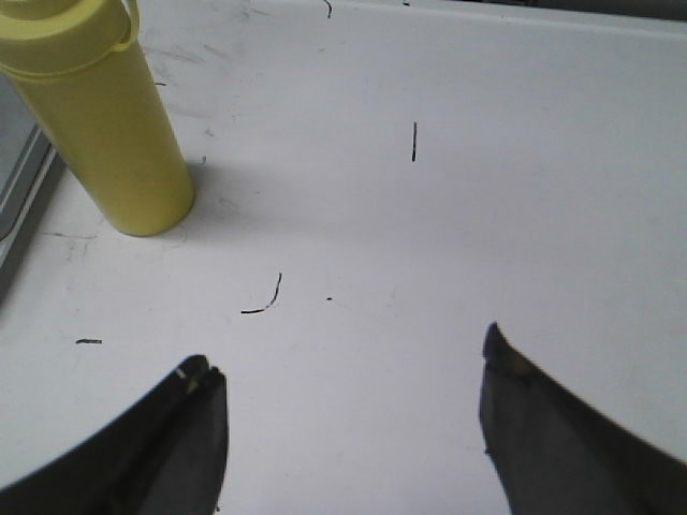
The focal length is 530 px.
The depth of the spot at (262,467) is 292 mm.
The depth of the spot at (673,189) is 387 mm.
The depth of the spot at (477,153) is 399 mm.
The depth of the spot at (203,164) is 387 mm.
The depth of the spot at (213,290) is 341 mm.
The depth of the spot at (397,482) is 290 mm.
